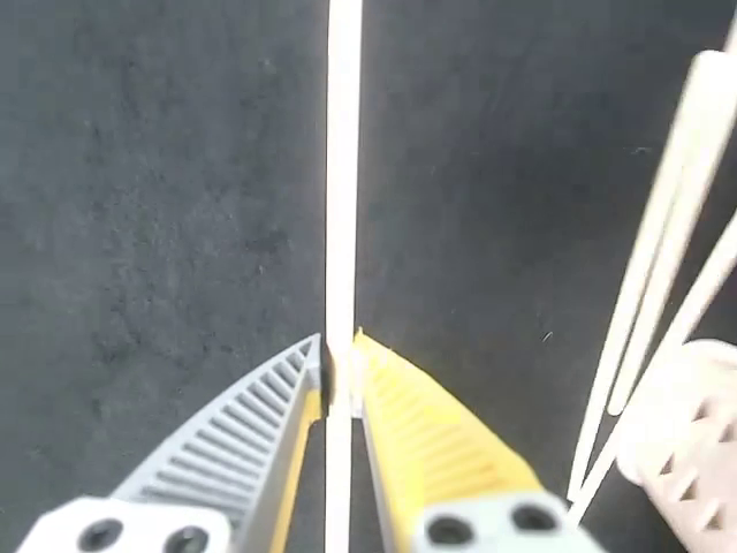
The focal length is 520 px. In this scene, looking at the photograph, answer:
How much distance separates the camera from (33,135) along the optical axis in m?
0.21

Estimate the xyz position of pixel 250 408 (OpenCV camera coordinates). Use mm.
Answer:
(-21, 28, 105)

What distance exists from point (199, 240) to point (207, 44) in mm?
76

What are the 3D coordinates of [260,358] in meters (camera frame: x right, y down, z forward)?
(-0.043, 0.040, 0.234)

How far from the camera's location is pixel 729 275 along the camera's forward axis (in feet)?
0.71

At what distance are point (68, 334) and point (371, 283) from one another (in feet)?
0.45

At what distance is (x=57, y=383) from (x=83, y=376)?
0.044ft

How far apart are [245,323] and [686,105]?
0.20 metres

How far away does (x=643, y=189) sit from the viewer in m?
0.21

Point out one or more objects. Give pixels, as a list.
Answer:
- single chopstick (342, 172)

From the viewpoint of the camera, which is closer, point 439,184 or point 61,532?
point 61,532

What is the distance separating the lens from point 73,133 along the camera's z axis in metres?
0.21

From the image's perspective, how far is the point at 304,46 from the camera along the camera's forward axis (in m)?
0.20

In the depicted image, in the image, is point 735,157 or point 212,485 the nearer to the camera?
point 212,485

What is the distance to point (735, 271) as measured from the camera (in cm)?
21.6

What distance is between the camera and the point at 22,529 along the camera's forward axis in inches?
10.36

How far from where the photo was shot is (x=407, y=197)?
0.21m
